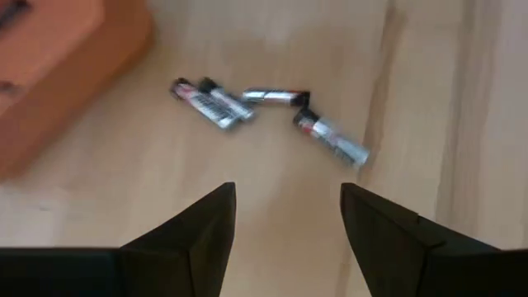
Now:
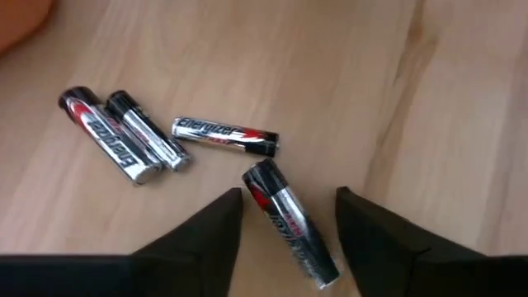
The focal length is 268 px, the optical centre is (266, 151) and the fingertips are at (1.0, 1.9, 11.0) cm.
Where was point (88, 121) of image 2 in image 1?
[193, 96]
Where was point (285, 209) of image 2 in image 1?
[323, 130]
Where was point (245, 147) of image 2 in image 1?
[290, 101]
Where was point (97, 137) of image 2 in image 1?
[200, 105]
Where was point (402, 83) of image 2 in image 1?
[384, 53]
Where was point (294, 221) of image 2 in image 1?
[331, 136]
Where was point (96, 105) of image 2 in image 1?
[194, 87]
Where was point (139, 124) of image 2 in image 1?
[222, 95]
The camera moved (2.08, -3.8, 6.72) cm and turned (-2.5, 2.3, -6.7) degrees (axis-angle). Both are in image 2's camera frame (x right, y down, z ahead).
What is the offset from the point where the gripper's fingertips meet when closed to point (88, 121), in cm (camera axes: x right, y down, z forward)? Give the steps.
Match in image 1: (193, 96)
Lens distortion: small
Corrected for the turn = (193, 96) rotated by (2.5, -2.3, 6.7) degrees = (188, 74)
Parallax in x = 188 - 88 = 100 px
Pixels from centre = 188 - 266 = -78 px
Depth = (focal length * move right - pixels from centre * move ahead) / parallax = (268 * 2.08 - (-78) * 6.72) / 100 = (557.44 - (-524.16)) / 100 = 1081.6 / 100 = 10.8 cm
Right of the camera = (x - centre x) * depth / focal length = (88 - 266) * 10.8 / 268 = -7.2 cm
Down from the camera = (y - centre y) * depth / focal length = (121 - 151) * 10.8 / 268 = -1.2 cm
From the fingertips = (right, down, depth) - fingertips = (-7.2, -1.2, 10.8) - (1.0, 1.9, 11.0) = (-8.2, -3.1, -0.2) cm
Between the fingers? no
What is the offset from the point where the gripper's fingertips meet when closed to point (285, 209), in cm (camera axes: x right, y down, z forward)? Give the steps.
Match in image 1: (323, 130)
Lens distortion: small
Corrected for the turn = (323, 130) rotated by (2.5, -2.3, 6.7) degrees = (315, 125)
Parallax in y = 125 - 209 = -84 px
Pixels from centre = 125 - 151 = -26 px
Depth = (focal length * move down - pixels from centre * move ahead) / parallax = (268 * (-3.8) - (-26) * 6.72) / (-84) = (-1018.4 - (-174.72)) / (-84) = -843.68 / (-84) = 10.0 cm
Right of the camera = (x - centre x) * depth / focal length = (285 - 266) * 10.0 / 268 = 0.7 cm
Down from the camera = (y - centre y) * depth / focal length = (209 - 151) * 10.0 / 268 = 2.2 cm
From the fingertips = (right, down, depth) - fingertips = (0.7, 2.2, 10.0) - (1.0, 1.9, 11.0) = (-0.3, 0.3, -1.0) cm
Between the fingers? yes
